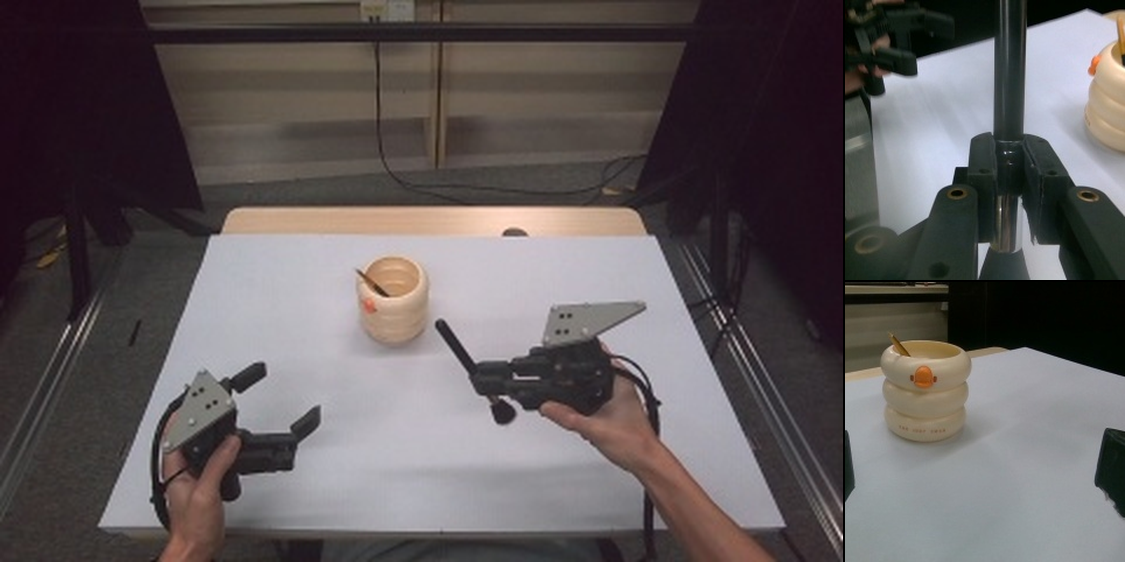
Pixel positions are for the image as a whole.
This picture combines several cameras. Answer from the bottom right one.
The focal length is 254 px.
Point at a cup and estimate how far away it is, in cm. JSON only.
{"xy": [926, 389], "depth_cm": 25.7}
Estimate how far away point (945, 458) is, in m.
0.277
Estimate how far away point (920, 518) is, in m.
0.209
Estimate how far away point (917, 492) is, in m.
0.233
